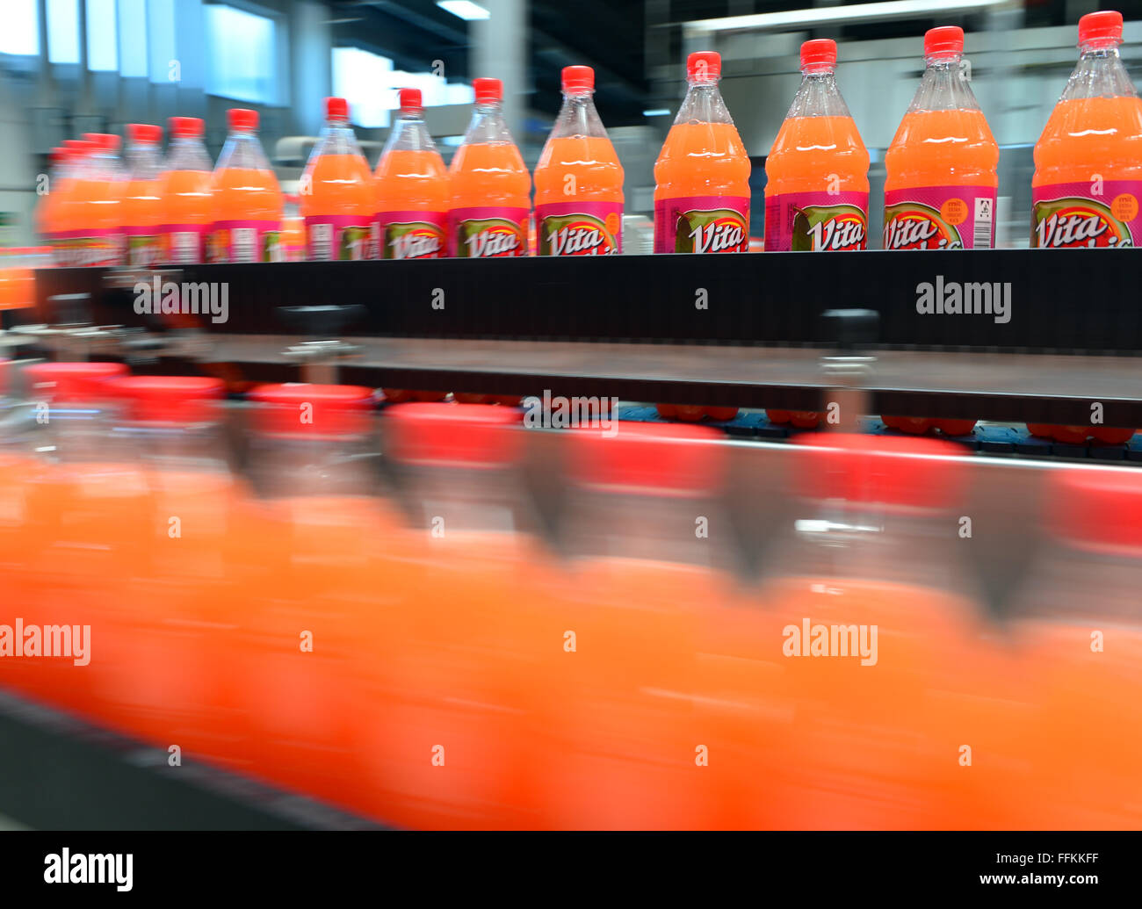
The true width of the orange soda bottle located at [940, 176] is 85mm.
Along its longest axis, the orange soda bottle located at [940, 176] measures 315mm.
